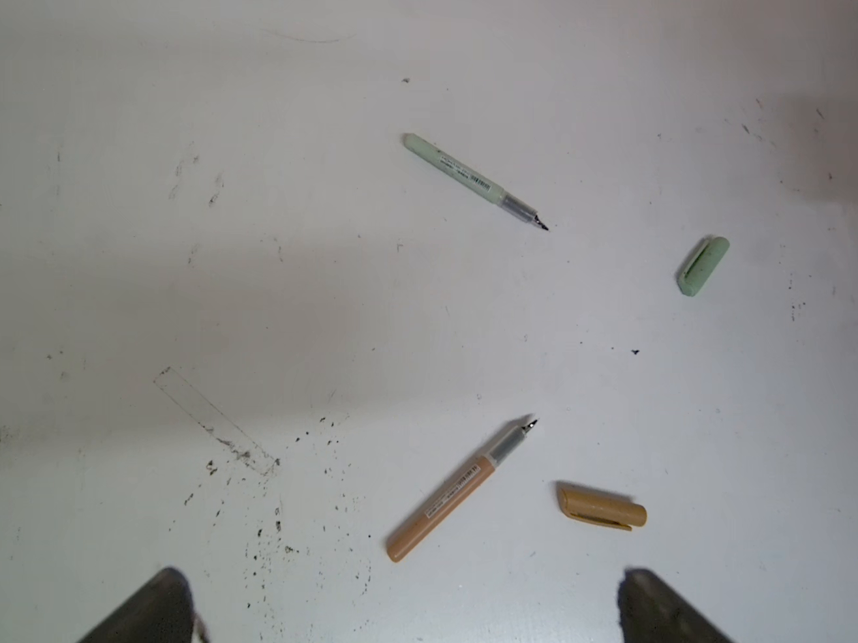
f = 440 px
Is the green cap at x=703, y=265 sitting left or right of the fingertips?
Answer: right
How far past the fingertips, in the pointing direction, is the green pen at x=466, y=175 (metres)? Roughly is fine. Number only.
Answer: 0.28
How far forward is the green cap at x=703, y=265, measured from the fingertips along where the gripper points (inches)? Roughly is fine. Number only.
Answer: 10
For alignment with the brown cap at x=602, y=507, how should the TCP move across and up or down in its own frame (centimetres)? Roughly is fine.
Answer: right 12, down 12
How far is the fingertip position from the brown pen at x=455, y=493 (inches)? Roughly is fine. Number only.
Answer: 7
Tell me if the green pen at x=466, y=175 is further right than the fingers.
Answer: yes
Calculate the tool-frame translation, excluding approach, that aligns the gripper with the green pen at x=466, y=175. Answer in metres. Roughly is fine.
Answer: right 0.04, up 0.05
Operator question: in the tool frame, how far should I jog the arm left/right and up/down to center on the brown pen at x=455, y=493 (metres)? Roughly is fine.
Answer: right 0.03, down 0.11
